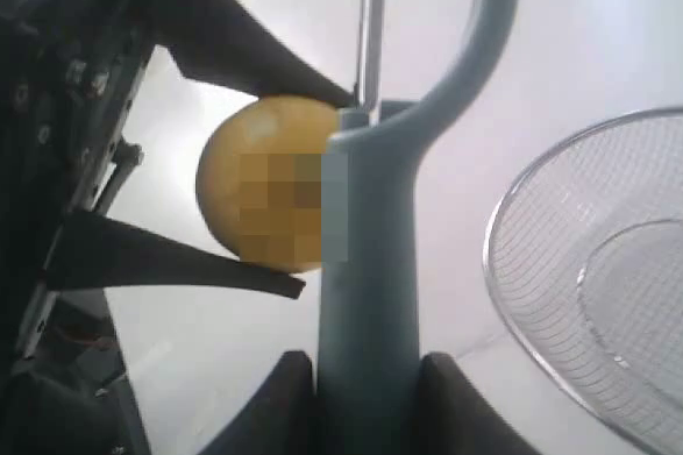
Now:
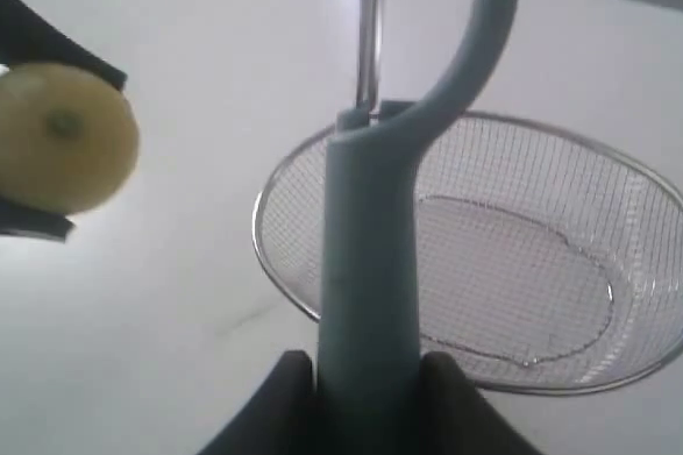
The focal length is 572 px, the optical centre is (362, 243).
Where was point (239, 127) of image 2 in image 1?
[474, 128]
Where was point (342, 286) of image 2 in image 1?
moved
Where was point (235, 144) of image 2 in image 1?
[468, 148]
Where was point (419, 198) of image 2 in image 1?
out of view
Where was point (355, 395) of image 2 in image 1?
moved
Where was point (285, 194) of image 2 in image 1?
[523, 213]
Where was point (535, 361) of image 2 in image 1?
out of view
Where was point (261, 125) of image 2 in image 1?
[498, 126]
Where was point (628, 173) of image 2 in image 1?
out of view
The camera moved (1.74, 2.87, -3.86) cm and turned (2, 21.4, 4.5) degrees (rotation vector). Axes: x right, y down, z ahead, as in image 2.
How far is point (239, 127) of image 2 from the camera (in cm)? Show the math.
Match in image 1: (474, 128)
Lens distortion: small
Without the rotation = (474, 128) rotated by (-2, -21.4, -4.5) degrees = (249, 149)
Shift in y = 149 - 127 = 22 px
Pixels from centre = 149 - 243 = -94 px
Depth = (focal length · move down - pixels from centre · move ahead) / shift = (572 · 2.87 - (-94) · (-3.86)) / 22 = (1641.64 - 362.84) / 22 = 1278.8 / 22 = 58.1 cm
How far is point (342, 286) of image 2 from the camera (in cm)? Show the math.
Match in image 1: it moved, so can't triangulate
Depth by eye ≈ 10.4 cm
